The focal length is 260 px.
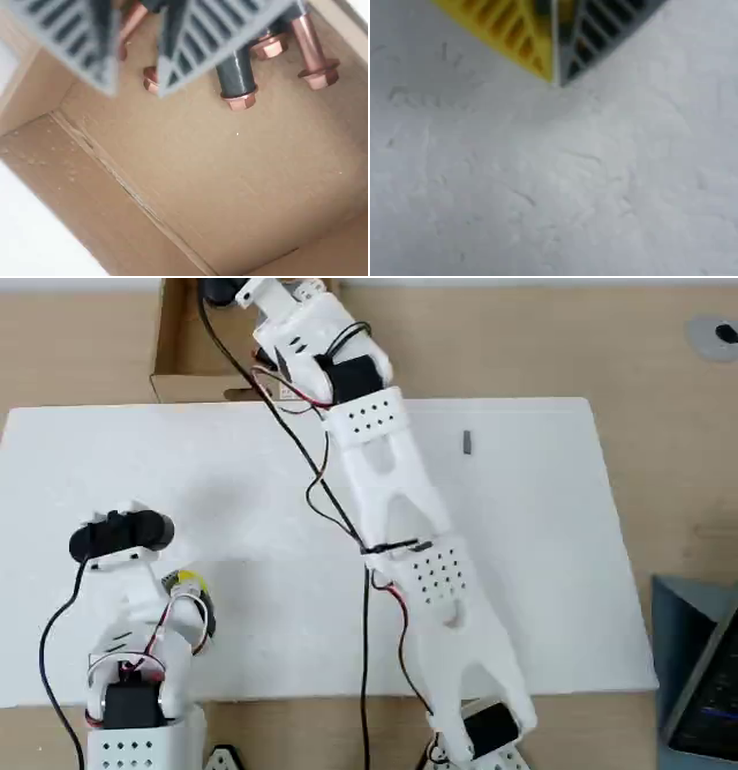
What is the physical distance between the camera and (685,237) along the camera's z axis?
142mm
